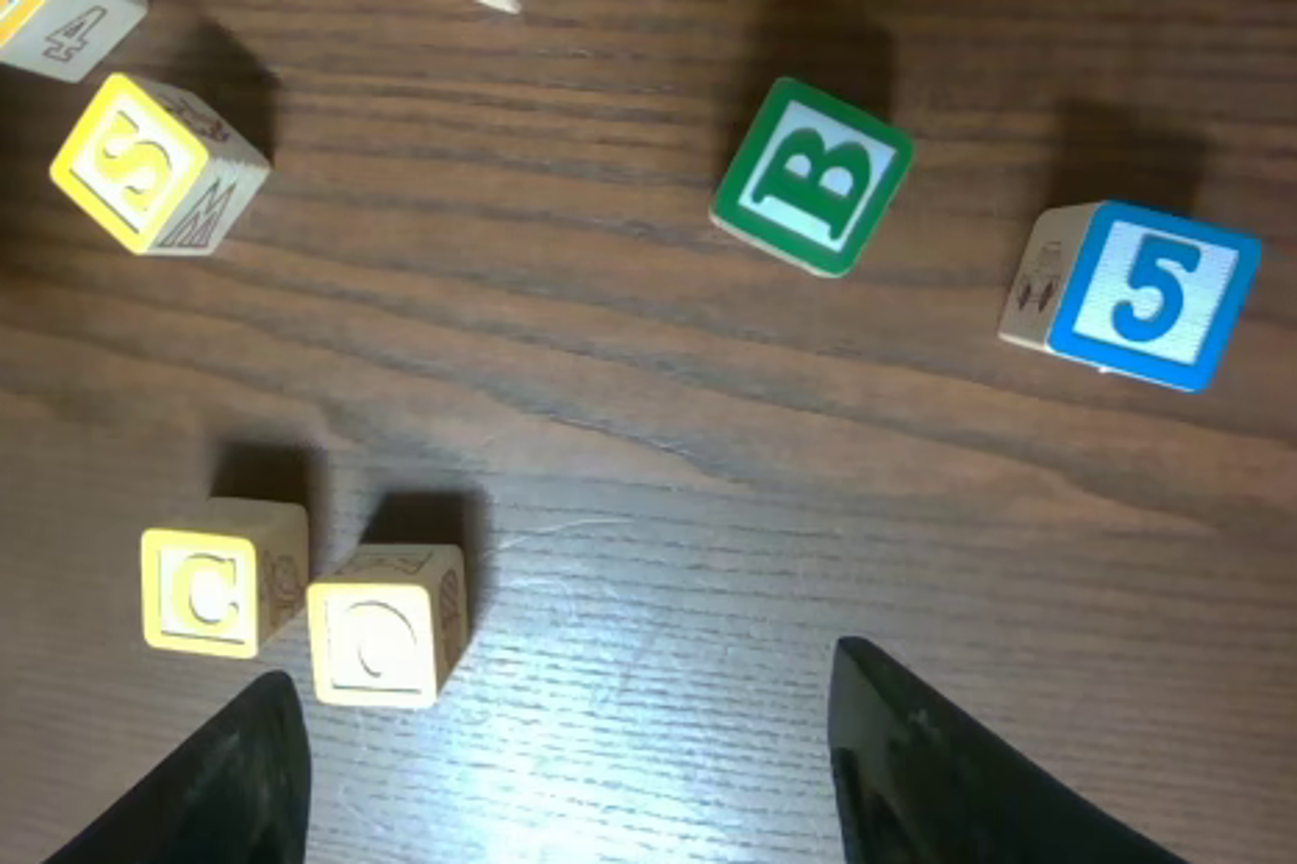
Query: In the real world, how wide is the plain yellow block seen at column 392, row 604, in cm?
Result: 3.8 centimetres
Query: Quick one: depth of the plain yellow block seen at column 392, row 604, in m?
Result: 0.204 metres
